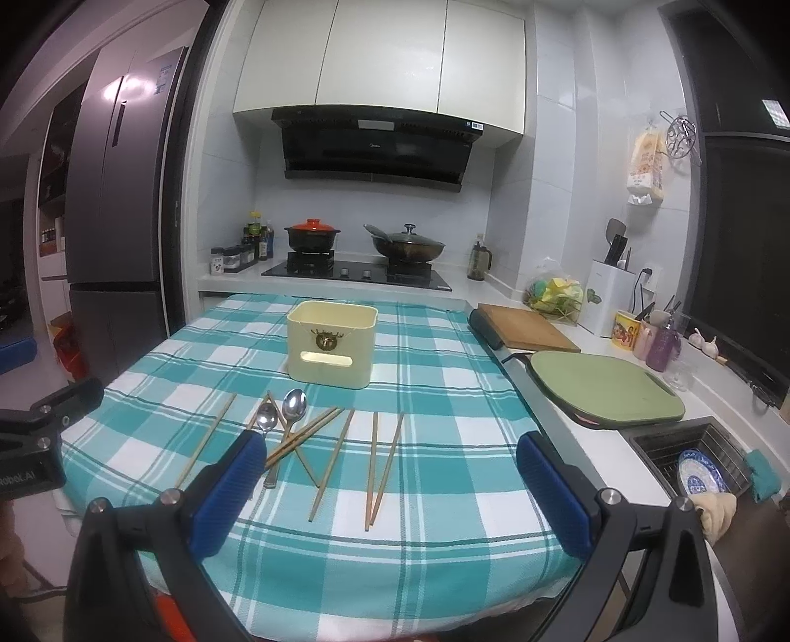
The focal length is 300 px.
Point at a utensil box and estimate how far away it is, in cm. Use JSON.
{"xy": [330, 337], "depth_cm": 52.0}
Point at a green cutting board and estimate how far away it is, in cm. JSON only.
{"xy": [610, 391], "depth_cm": 48.4}
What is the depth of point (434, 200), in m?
1.440
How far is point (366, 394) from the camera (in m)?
0.552
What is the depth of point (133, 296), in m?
0.946
